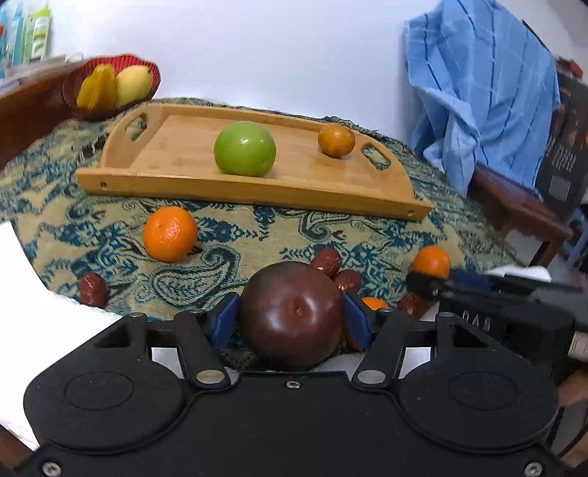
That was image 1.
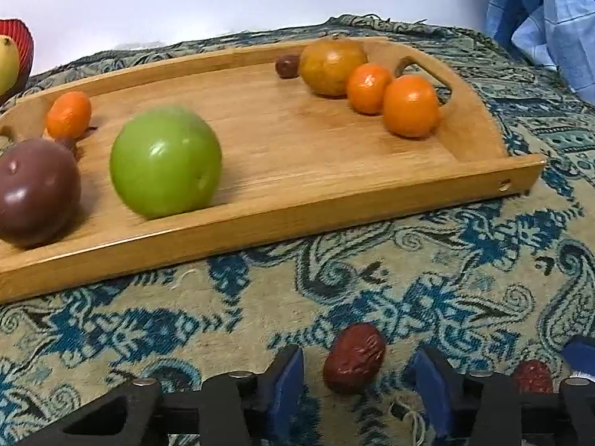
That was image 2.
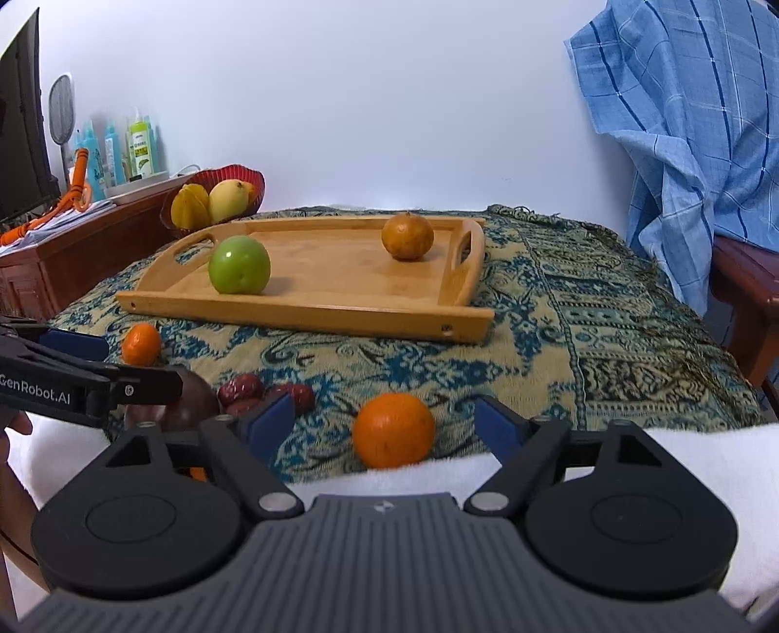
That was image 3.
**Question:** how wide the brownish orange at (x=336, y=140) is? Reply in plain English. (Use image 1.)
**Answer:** Approximately 0.054 metres.

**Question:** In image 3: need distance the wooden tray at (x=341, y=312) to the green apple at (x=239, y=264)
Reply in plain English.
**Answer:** Estimated: 0.103 metres.

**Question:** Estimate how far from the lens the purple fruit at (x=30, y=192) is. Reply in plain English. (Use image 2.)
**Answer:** The depth is 0.180 metres.

